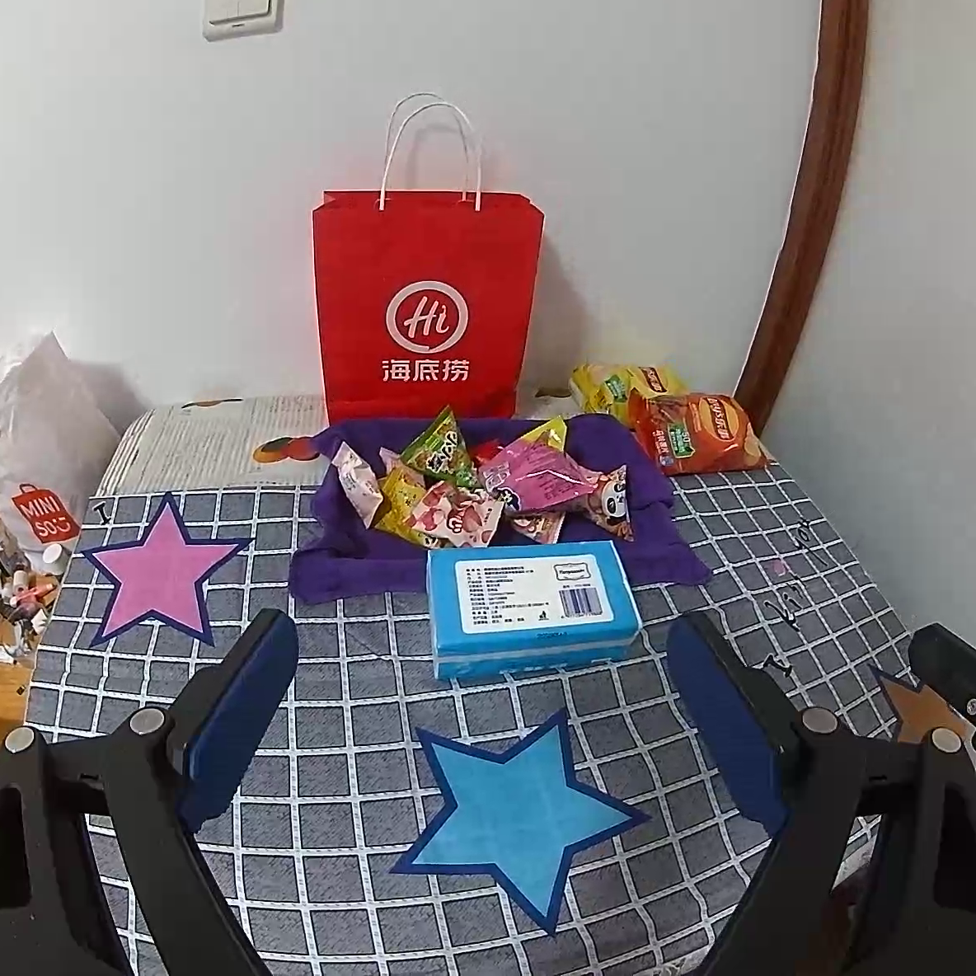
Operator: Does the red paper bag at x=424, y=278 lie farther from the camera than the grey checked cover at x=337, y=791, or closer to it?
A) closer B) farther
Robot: B
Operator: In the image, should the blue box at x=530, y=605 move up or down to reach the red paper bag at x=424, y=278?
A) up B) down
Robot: A
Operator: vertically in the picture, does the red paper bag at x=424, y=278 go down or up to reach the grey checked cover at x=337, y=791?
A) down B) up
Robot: A
